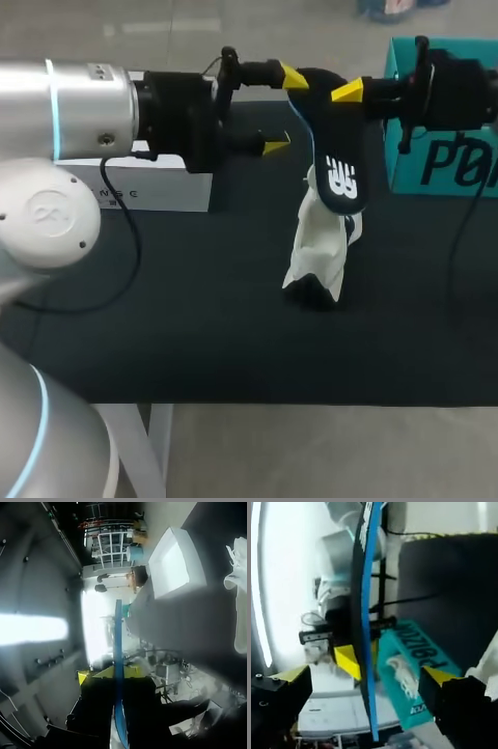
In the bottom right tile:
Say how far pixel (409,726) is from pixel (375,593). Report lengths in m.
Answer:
2.97 m
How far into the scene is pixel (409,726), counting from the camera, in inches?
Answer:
22 in
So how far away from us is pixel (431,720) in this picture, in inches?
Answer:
24 in
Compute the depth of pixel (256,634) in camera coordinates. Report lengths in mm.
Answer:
2632 mm
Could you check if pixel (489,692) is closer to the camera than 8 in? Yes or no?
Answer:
No
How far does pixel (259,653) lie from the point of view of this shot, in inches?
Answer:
111 in
